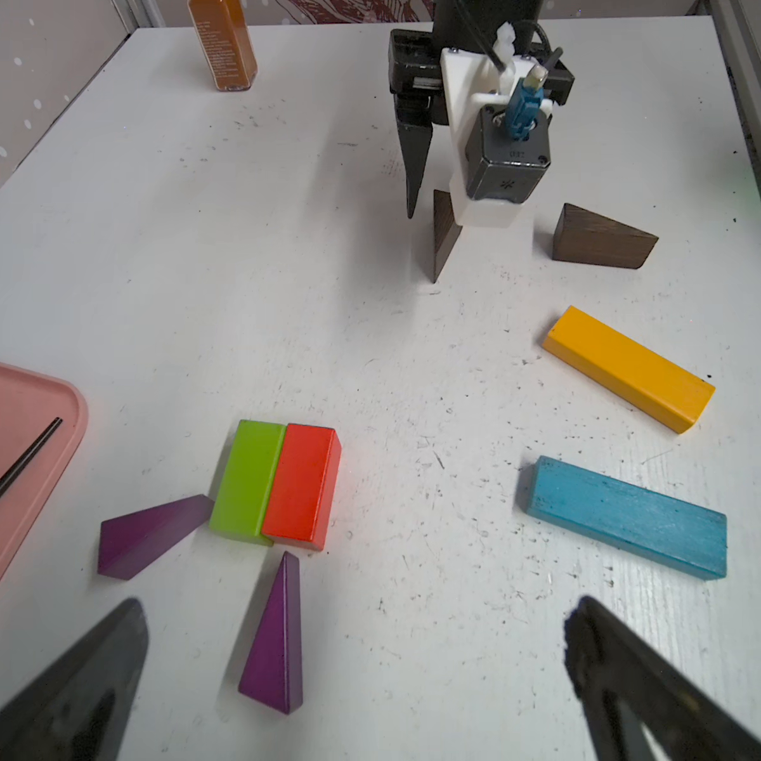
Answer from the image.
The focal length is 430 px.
From the hand's current position, the blue bar at pixel (624, 517) is to the right.
Between the yellow bar at pixel (630, 369) and the green brick at pixel (247, 482), the closer to the fingers is the green brick.
Aligning the TCP with the red brick at pixel (299, 487) requires a shift to the left.
Aligning the TCP with the pink tray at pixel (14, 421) requires a shift to the left.
